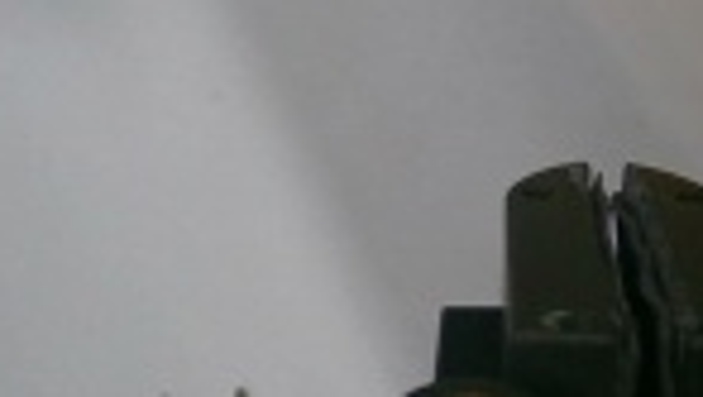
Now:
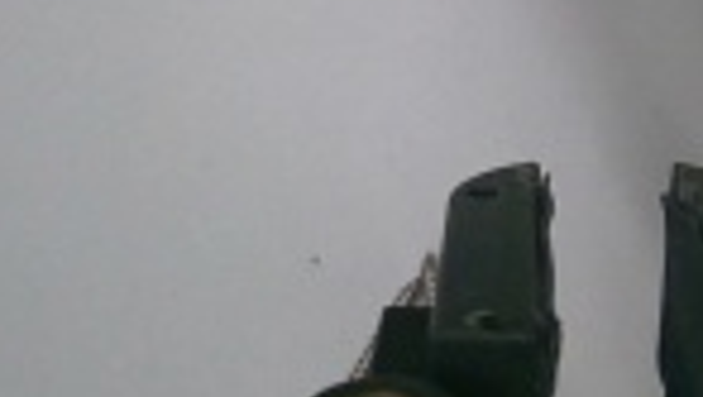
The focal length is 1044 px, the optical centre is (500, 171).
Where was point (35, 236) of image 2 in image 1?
out of view
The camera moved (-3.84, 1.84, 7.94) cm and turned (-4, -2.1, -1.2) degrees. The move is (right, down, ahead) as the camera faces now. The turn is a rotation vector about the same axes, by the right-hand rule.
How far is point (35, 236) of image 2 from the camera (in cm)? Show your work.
Match in image 1: out of view, so can't triangulate
Depth by eye ≈ 16.3 cm
